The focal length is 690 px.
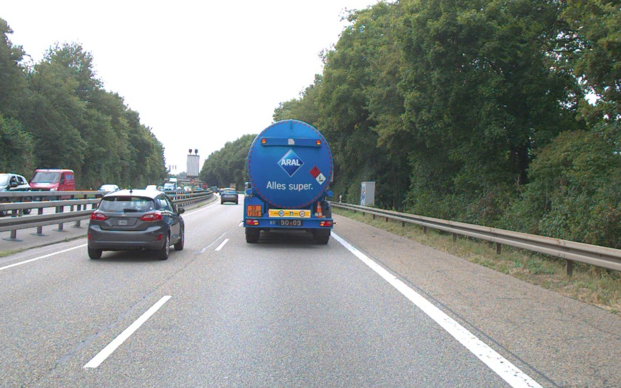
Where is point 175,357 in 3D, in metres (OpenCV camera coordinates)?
(-1.24, 1.42, 6.29)

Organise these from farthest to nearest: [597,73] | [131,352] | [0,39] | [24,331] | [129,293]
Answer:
[0,39]
[597,73]
[129,293]
[24,331]
[131,352]

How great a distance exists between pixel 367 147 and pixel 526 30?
2595 cm

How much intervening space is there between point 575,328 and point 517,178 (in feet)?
64.2

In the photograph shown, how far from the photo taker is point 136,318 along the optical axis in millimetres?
8209

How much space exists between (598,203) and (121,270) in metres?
12.1

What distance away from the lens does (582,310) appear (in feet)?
30.6

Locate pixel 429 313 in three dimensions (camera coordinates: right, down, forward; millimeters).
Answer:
(1529, 1467, 8900)

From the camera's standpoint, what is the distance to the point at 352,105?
46366 mm

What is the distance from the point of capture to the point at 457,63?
84.4 feet

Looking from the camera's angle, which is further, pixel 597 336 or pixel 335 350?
pixel 597 336

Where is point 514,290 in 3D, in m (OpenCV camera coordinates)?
(3.25, 1.47, 11.00)

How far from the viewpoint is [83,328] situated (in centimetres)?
746

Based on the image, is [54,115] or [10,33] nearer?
[10,33]

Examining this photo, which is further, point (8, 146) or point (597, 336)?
point (8, 146)

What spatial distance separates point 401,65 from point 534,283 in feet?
76.8

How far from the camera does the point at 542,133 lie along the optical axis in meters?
24.3

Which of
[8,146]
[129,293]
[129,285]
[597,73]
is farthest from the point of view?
[8,146]

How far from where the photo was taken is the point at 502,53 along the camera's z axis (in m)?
28.7

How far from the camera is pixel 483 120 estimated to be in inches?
984

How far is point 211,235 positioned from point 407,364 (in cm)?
1799

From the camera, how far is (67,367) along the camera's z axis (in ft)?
19.3

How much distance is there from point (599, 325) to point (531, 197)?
15601 millimetres
